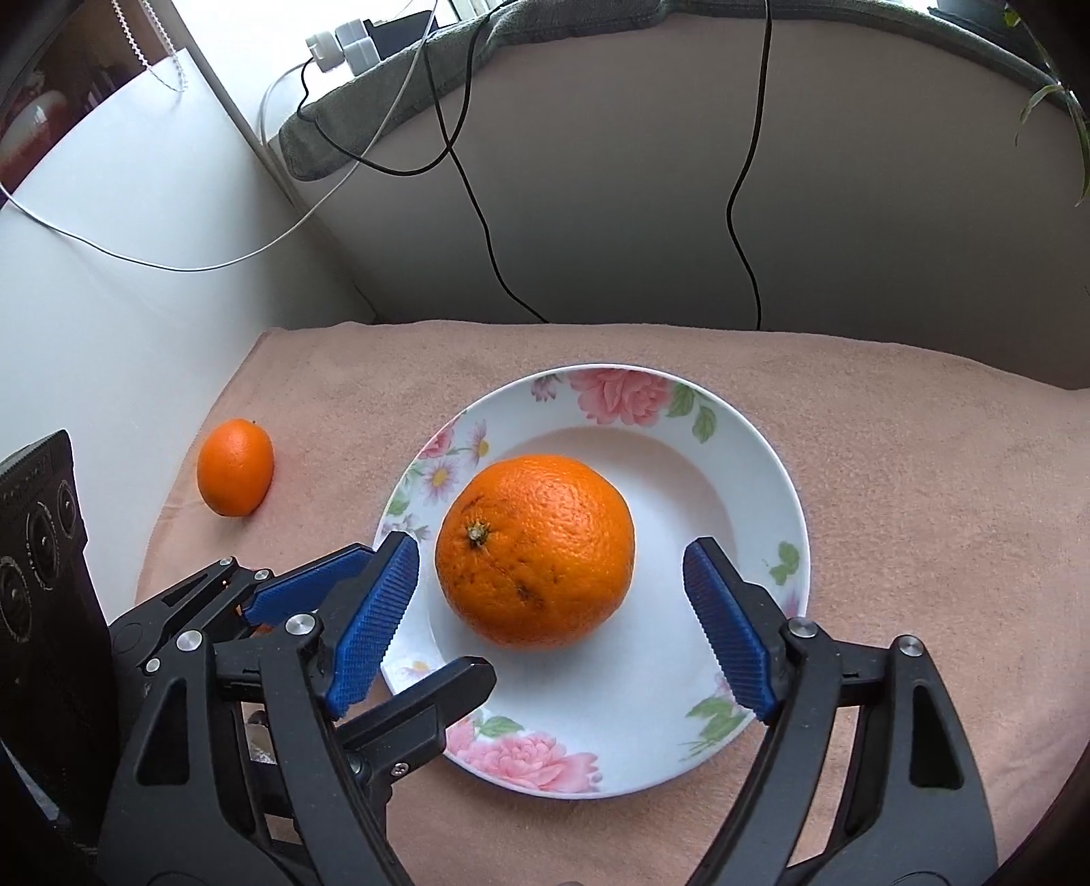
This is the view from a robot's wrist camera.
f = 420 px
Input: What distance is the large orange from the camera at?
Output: 4.8 inches
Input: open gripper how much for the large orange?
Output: 2.7 inches
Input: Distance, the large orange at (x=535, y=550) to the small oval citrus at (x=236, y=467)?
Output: 9.9 inches
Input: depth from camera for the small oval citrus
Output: 9.5 inches
